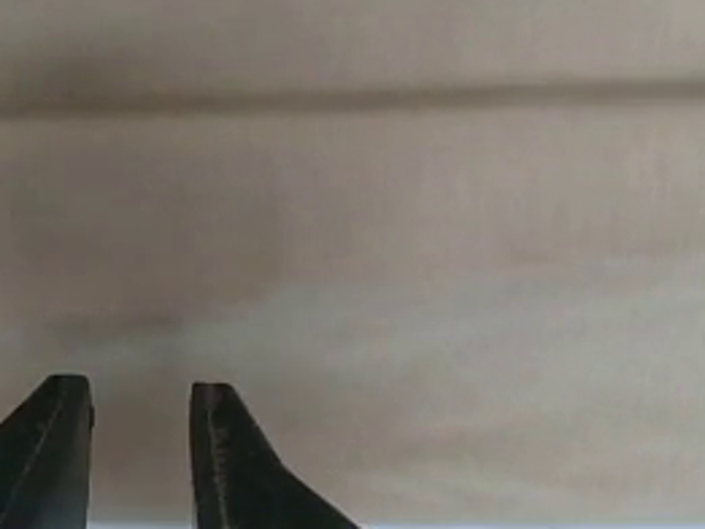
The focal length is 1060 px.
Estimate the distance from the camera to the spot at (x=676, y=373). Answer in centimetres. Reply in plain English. The range from the camera to the spot at (x=676, y=373) is 19.0 cm.
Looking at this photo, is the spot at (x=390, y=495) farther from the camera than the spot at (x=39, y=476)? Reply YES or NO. YES
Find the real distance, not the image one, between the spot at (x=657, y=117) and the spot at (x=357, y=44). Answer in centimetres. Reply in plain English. The spot at (x=657, y=117) and the spot at (x=357, y=44) sit about 4.6 cm from each other.
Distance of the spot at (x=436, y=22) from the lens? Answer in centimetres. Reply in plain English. The spot at (x=436, y=22) sits 15.1 cm from the camera.
